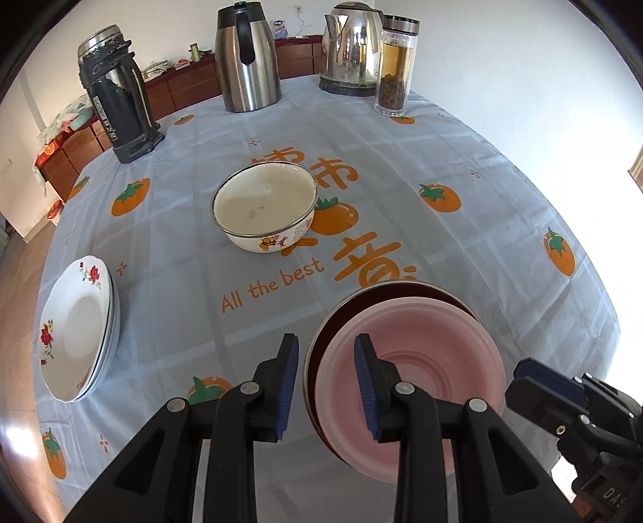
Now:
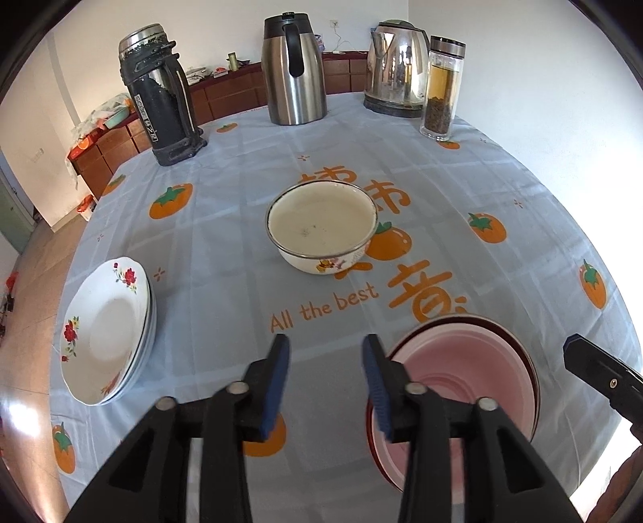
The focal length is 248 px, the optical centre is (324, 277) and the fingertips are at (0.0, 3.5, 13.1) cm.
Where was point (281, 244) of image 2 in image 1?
[225, 226]
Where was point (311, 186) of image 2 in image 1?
[255, 168]
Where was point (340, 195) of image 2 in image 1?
[282, 175]
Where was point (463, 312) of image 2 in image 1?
[411, 280]
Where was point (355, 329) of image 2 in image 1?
[300, 303]
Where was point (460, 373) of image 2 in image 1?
[421, 348]
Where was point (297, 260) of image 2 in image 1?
[241, 240]
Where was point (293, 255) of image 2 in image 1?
[236, 236]
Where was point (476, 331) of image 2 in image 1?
[430, 304]
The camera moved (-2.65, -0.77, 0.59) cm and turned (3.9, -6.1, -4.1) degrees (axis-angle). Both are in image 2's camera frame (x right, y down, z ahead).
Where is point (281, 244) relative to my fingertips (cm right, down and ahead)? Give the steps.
Match in image 1: (225, 226)
Lens distortion: too large to triangulate
Depth ~ 25.0 cm
Right of the camera = (x - centre x) * depth / focal length = (281 - 324) * 25.0 / 248 = -4.3 cm
Down from the camera = (y - centre y) * depth / focal length = (244 - 277) * 25.0 / 248 = -3.3 cm
From the fingertips = (right, down, depth) - fingertips = (-4.3, -3.3, 25.0) - (0.0, 3.5, 13.1) = (-4.3, -6.8, 11.9) cm
Would the fingertips close on that exact spot? no
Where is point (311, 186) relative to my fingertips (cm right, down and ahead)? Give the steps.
Match in image 1: (255, 168)
Lens distortion: too large to triangulate
Depth ~ 25.5 cm
Right of the camera ~ -1.4 cm
Down from the camera ~ -9.9 cm
From the fingertips = (right, down, depth) - fingertips = (-1.4, -9.9, 25.5) - (0.0, 3.5, 13.1) = (-1.4, -13.4, 12.4) cm
Would the fingertips close on that exact spot? no
